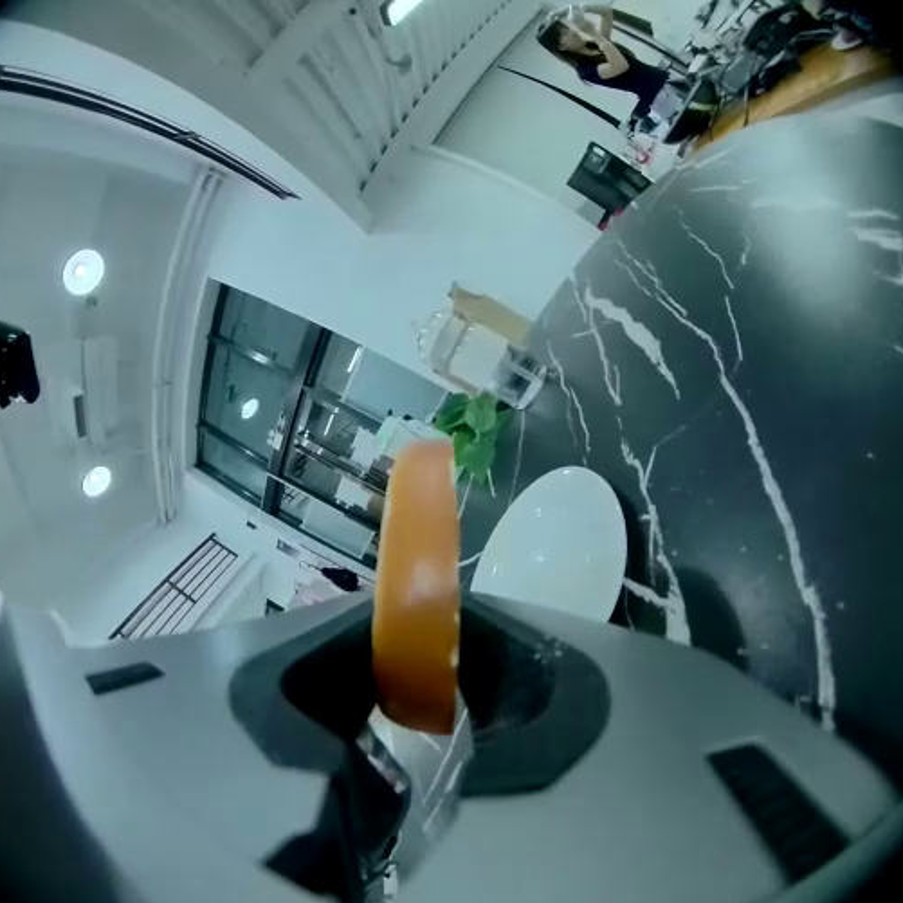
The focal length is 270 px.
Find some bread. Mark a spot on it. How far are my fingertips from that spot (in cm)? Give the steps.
Where the fingertips would meet: pixel (403, 587), depth: about 10.7 cm
Bread: pixel (420, 568), depth: about 7.6 cm
Forward = object depth - fingertip depth = 7.6 - 10.7 = -3.1 cm
Right of the fingertips: about 0.7 cm
Down from the fingertips: about -2.1 cm
Total distance = sqrt(forward^2 + right^2 + down^2) = sqrt((-3.1)^2 + 0.7^2 + (-2.1)^2) = 3.8 cm
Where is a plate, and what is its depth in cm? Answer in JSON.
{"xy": [557, 543], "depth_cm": 16.3}
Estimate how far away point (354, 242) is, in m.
2.528
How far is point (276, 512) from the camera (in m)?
4.560
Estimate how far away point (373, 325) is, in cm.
292.7
